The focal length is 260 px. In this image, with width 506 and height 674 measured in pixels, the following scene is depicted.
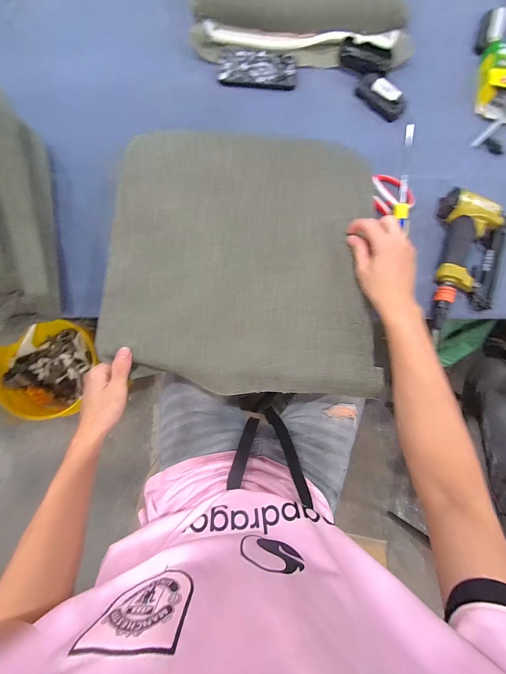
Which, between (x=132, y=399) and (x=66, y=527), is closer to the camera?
(x=66, y=527)

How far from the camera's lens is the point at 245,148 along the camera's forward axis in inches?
17.12

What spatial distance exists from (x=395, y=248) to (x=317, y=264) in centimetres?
11.2

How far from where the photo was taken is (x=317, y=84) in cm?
53.7

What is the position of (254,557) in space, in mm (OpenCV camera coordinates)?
(2, 227, 266)

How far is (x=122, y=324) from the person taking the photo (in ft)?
1.297

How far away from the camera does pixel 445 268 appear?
46.7 centimetres

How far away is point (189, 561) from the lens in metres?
0.258

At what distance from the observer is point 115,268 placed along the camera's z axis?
41.0 centimetres

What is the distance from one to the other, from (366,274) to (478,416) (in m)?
0.685

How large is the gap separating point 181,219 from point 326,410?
17.31 inches

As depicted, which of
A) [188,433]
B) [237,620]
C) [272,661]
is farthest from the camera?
[188,433]

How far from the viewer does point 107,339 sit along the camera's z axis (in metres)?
0.395

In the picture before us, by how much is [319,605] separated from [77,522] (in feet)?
1.016

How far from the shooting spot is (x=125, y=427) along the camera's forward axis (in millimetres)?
1107

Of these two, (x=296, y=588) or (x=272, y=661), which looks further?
(x=296, y=588)

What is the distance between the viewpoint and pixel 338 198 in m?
0.440

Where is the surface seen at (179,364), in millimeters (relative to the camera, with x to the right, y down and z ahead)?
(-109, 40, 385)

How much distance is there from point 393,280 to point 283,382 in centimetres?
21.8

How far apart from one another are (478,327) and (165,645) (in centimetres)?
83.7

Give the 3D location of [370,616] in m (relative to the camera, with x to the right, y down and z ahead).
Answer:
(0.104, 0.249, 0.230)

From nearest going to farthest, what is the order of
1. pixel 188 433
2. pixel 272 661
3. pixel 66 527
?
1. pixel 272 661
2. pixel 66 527
3. pixel 188 433
